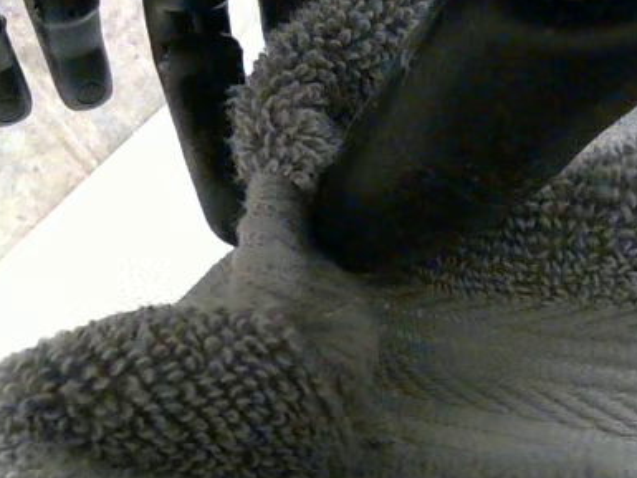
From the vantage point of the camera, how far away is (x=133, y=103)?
65.4 cm

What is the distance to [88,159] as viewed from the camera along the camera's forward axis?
0.620 meters

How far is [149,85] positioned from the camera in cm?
66.5

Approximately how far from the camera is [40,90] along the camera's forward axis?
59.0 centimetres

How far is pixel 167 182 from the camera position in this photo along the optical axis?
479 mm

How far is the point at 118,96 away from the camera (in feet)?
2.109

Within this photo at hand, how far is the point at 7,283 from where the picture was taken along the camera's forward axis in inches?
19.51
